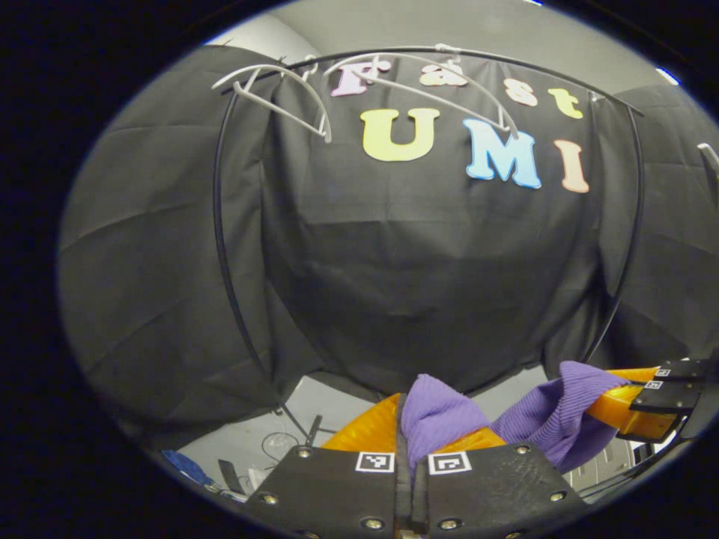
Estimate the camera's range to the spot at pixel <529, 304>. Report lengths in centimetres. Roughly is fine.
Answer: Approximately 70 centimetres.
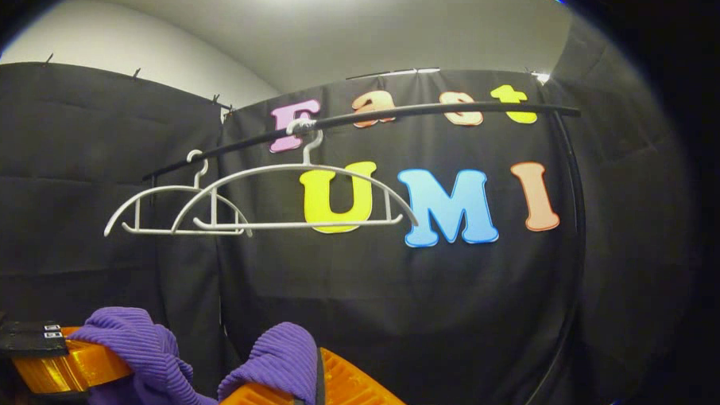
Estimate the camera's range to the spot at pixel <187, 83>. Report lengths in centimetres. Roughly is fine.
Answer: Approximately 173 centimetres.
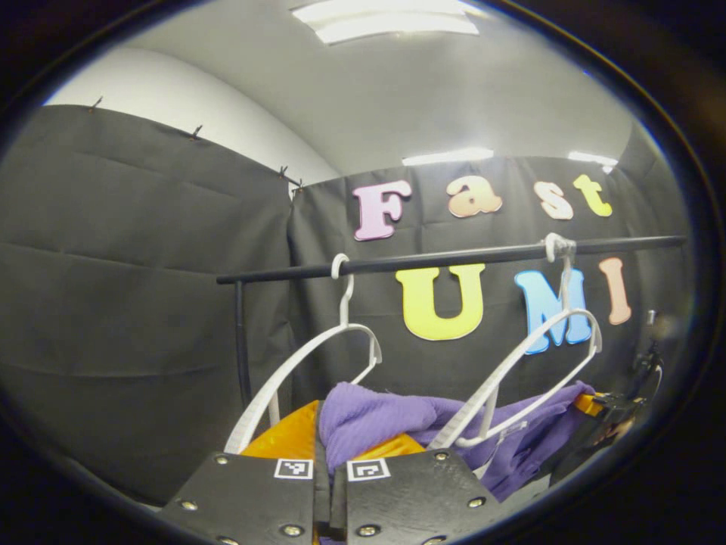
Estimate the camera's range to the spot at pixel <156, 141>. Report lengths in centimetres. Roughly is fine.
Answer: Approximately 59 centimetres.
